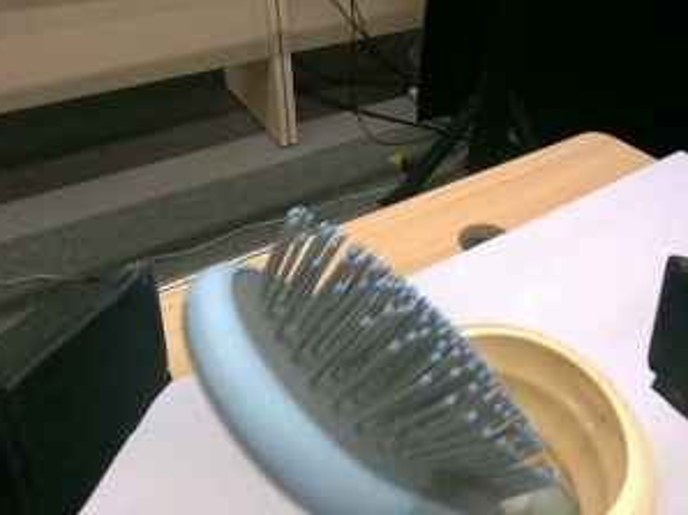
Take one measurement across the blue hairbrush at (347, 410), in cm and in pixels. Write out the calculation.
Real size ≈ 4.3 cm
Edge pixels: (270, 477), (449, 324)
Apparent size = sqrt((449 - 270)^2 + (477 - 324)^2) = 235 px
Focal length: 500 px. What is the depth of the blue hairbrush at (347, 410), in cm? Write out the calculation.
Depth = focal length * real size / apparent size = 500 * 4.3 / 235 = 9.1 cm
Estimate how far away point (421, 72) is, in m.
1.51
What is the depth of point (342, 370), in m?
0.09
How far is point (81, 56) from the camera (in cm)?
128.0
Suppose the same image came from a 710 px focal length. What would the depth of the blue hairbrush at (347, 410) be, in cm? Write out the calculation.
Depth = focal length * real size / apparent size = 710 * 4.3 / 235 = 13.0 cm
